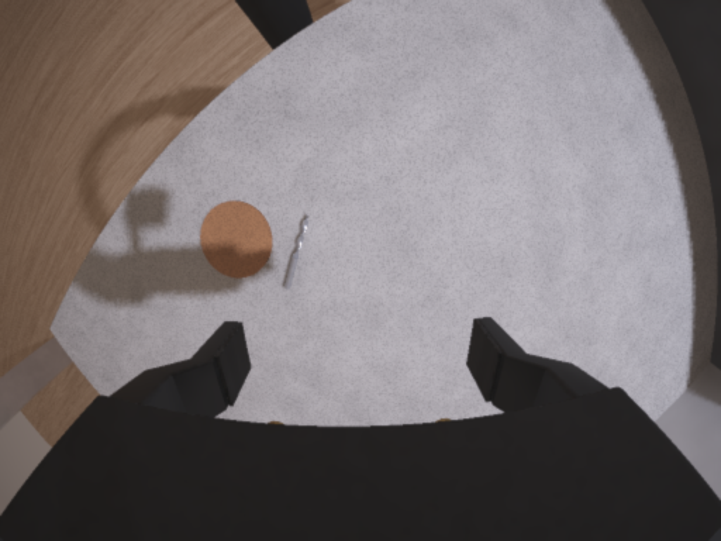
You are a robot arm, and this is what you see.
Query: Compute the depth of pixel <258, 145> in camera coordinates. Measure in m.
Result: 0.301 meters
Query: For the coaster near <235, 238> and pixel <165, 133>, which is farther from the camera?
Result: pixel <165, 133>
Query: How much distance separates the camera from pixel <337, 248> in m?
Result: 0.337 meters
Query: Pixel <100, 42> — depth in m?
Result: 0.866 meters
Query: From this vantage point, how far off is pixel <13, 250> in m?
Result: 1.194 meters
